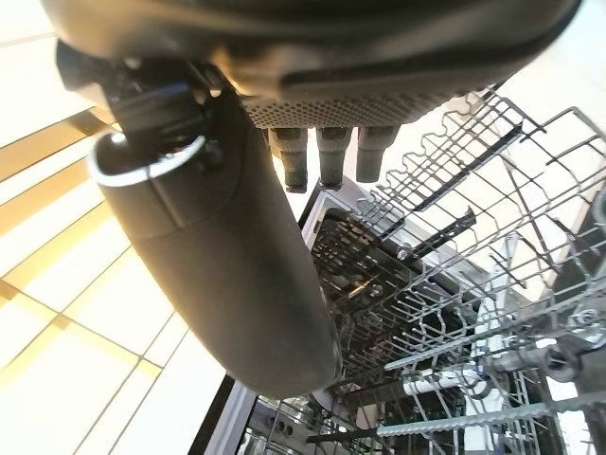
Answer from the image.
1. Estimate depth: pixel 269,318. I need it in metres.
0.071 m
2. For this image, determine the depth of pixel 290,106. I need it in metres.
0.066 m
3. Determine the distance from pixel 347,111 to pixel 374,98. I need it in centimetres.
1.0 cm
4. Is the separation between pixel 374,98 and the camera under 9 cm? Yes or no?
yes
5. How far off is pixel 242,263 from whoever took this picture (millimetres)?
61 mm
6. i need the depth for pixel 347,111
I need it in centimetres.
7.0 cm
